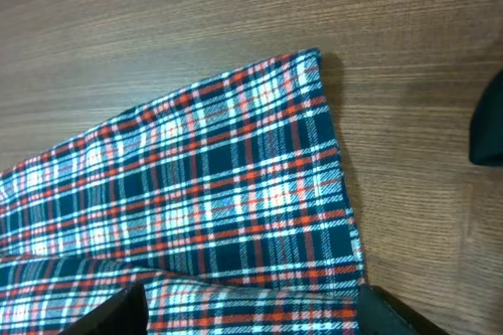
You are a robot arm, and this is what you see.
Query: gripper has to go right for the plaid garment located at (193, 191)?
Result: No.
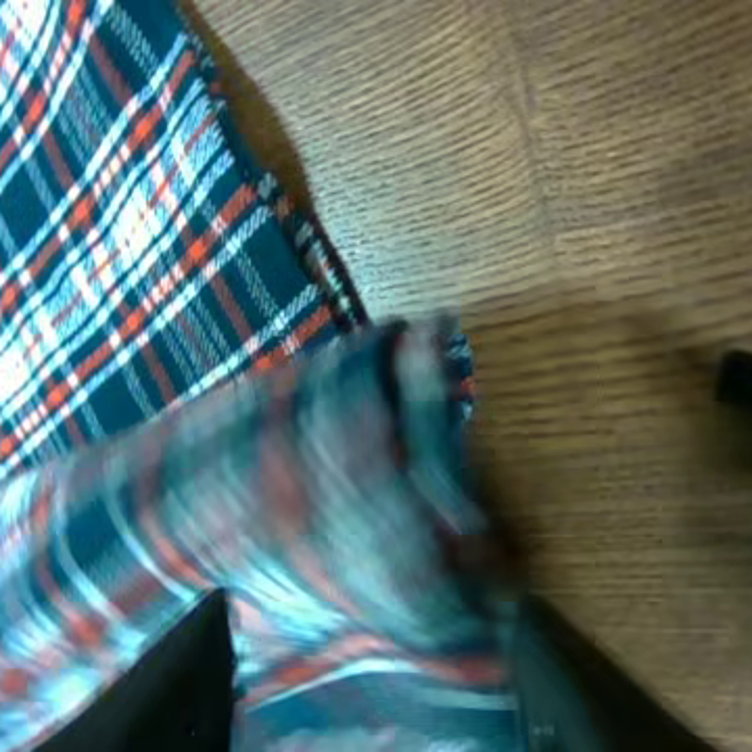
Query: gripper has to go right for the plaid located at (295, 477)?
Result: No.
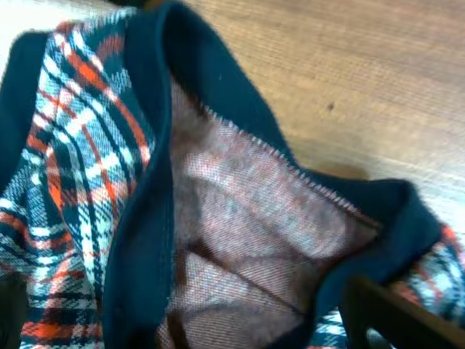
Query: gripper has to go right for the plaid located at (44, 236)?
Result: No.
